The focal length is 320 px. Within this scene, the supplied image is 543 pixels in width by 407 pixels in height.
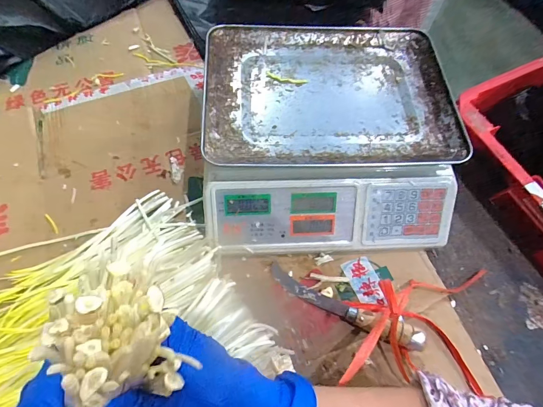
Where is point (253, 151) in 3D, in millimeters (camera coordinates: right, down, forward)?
(-22, -64, 383)

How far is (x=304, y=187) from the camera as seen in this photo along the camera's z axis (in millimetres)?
402

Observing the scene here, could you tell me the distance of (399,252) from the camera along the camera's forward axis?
1.462ft

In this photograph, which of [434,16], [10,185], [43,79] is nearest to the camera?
[10,185]

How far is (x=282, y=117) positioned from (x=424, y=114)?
7.47 inches

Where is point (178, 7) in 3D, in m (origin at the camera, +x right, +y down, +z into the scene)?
(-0.187, -0.393, 0.636)

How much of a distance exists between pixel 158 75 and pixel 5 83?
28.2 centimetres

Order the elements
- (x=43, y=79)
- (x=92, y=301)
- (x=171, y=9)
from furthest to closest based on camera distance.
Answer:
(x=171, y=9), (x=43, y=79), (x=92, y=301)

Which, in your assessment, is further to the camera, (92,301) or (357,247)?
(357,247)

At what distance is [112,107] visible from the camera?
546mm

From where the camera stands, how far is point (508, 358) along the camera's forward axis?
0.403 m

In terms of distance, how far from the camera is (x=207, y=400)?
0.687 feet

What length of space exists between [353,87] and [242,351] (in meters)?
0.365

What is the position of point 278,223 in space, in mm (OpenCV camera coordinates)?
(10, 27, 418)

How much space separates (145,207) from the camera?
0.453 metres

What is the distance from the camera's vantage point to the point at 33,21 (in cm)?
61.6

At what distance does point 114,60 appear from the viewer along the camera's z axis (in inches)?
23.81

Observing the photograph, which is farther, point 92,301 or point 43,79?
point 43,79

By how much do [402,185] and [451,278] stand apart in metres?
0.153

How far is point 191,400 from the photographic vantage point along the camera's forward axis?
20.9cm

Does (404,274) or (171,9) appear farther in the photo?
(171,9)

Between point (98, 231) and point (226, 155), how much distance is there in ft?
0.742

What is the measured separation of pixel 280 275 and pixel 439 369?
227 mm
